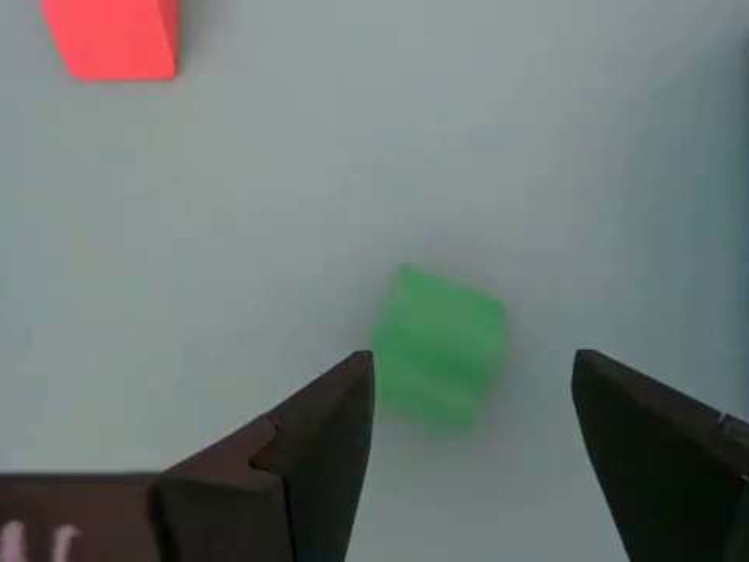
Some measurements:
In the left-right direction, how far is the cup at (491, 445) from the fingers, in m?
cup not found

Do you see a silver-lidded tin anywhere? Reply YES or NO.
NO

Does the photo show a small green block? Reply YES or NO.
YES

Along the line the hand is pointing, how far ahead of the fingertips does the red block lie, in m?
0.055 meters

